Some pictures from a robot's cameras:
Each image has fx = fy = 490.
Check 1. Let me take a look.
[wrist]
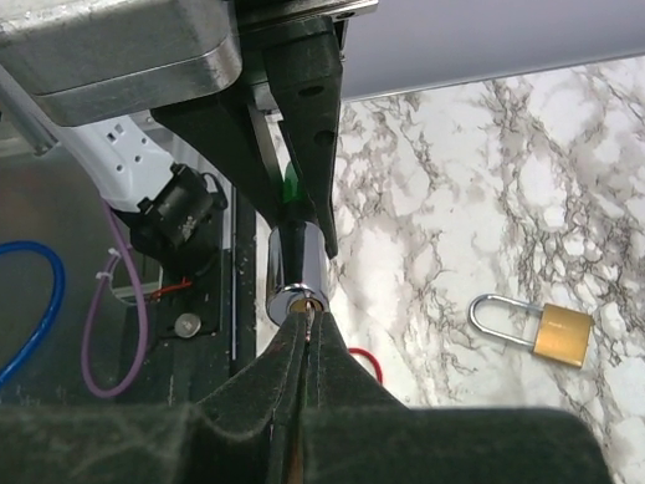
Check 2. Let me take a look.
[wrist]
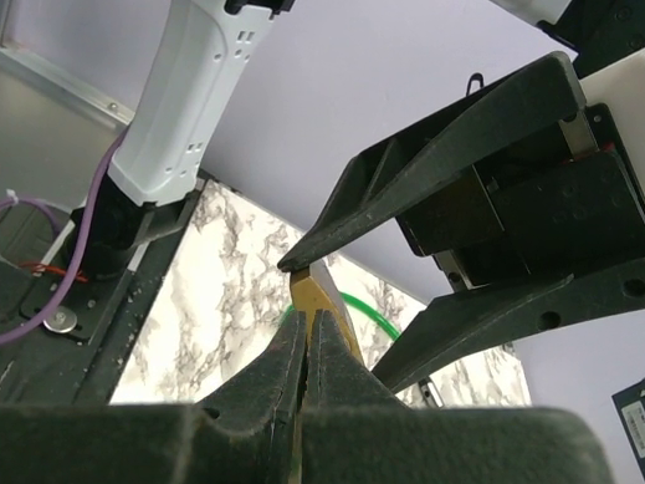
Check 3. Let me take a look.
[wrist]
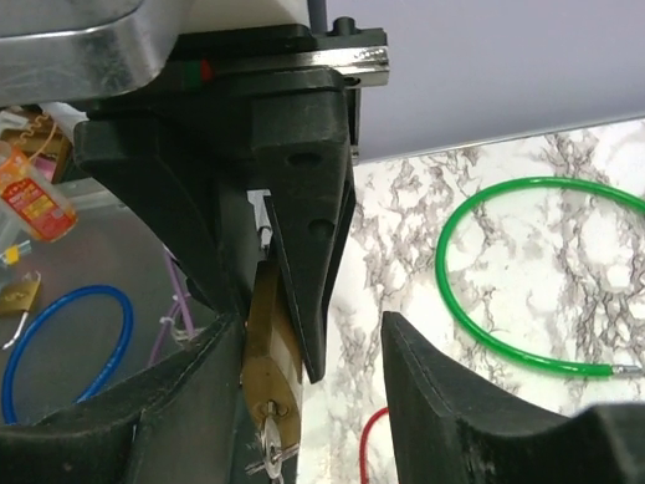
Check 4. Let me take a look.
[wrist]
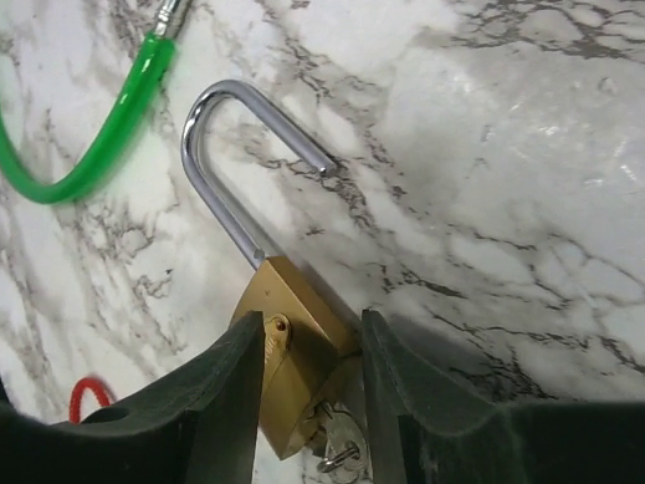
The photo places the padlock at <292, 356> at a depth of 15.5 cm.
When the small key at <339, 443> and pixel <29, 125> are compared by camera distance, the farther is pixel <29, 125>.
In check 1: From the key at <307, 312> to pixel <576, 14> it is 73.9 cm.
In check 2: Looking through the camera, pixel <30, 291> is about 47.5 cm away.
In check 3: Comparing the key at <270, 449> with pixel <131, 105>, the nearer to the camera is pixel <131, 105>.
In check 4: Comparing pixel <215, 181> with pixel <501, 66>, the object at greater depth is pixel <215, 181>.
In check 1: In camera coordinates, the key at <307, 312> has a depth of 14.3 cm.
